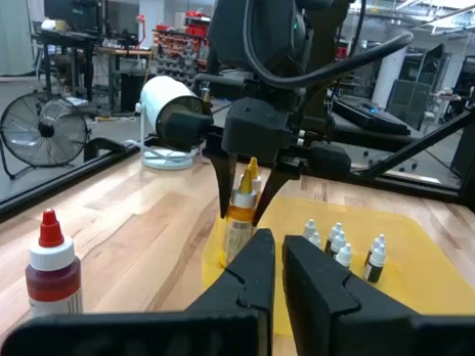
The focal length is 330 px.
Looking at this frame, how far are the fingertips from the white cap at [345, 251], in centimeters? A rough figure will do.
Around 32 centimeters to the white cap at [345, 251].
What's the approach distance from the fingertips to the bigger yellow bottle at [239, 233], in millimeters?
It's 227 millimeters.
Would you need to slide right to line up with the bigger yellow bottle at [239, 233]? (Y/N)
N
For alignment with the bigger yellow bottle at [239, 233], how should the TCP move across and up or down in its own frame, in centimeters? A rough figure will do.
Move the gripper 2 centimeters to the left and 12 centimeters down.
